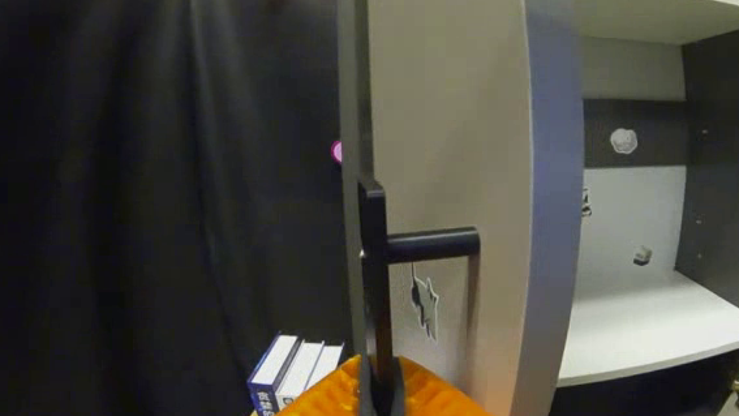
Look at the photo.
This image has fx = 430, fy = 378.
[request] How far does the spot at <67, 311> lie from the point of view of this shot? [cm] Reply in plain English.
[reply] Looking through the camera, the spot at <67, 311> is about 43.6 centimetres away.
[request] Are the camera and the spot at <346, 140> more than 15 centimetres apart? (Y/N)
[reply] Y
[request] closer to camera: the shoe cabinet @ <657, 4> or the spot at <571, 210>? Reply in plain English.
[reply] Comparing the shoe cabinet @ <657, 4> and the spot at <571, 210>, the smaller distance from the camera belongs to the spot at <571, 210>.
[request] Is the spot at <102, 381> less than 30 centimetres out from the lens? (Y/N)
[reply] N
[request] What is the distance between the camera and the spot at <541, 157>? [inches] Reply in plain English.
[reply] From the lens, the spot at <541, 157> is about 3.7 inches away.
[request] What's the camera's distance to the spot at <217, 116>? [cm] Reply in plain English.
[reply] The depth of the spot at <217, 116> is 76.5 centimetres.
